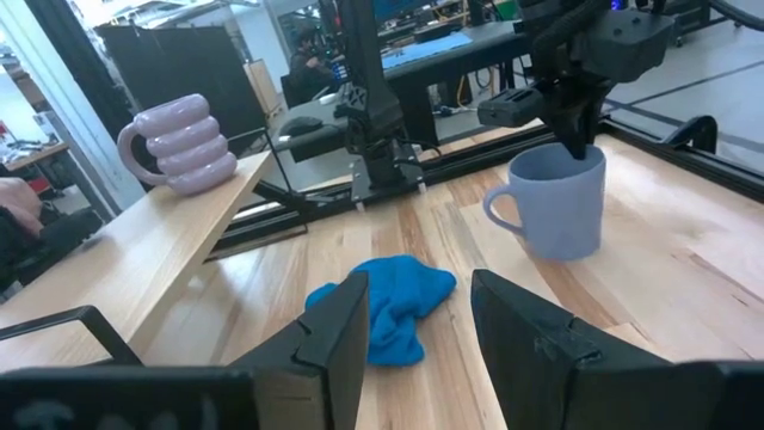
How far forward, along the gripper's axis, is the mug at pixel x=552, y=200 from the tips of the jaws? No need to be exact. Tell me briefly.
Something like 0.23 m.

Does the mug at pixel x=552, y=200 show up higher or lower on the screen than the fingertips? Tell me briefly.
In the picture, the mug at pixel x=552, y=200 appears higher than the fingertips.

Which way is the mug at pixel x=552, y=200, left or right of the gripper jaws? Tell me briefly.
Right, that's it.

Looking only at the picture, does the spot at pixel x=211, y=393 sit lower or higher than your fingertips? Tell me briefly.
In the picture, the spot at pixel x=211, y=393 appears lower than the fingertips.

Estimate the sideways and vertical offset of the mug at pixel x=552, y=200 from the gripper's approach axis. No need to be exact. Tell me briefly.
It's 0.14 m right and 0.05 m down.

